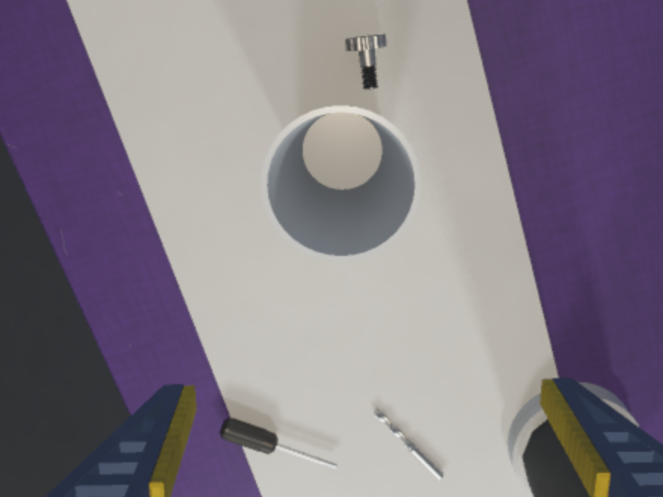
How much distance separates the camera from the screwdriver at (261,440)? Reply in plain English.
The scene depth at the screwdriver at (261,440) is 19.1 inches.
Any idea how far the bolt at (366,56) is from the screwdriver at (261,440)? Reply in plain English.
The direct distance between the bolt at (366,56) and the screwdriver at (261,440) works out to 10.5 inches.
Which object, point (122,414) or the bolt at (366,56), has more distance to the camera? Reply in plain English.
Of point (122,414) and the bolt at (366,56), the one sitting further away is point (122,414).
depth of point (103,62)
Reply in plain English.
Point (103,62) sits 16.5 inches from the camera.
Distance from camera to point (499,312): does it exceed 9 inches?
Yep
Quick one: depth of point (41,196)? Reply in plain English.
Point (41,196) lies at roughly 17.8 inches from the camera.
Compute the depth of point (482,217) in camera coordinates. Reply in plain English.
As far as I can tell, point (482,217) is 17.6 inches from the camera.
